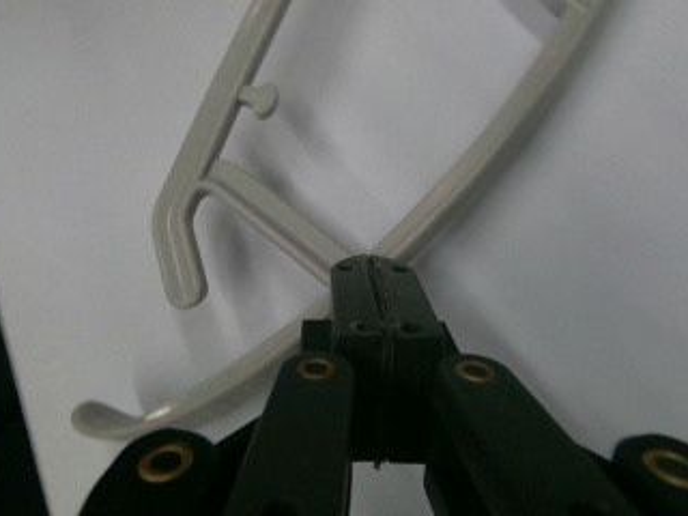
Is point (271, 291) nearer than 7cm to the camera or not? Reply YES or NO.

NO

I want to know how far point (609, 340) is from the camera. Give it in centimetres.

Somewhere near 11.2cm.

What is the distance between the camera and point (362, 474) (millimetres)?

Approximately 98mm.

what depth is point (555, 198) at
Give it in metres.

Close to 0.126m.

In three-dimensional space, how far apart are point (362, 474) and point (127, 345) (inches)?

Straight line: 3.1in.

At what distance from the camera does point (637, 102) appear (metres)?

0.130m, roughly.

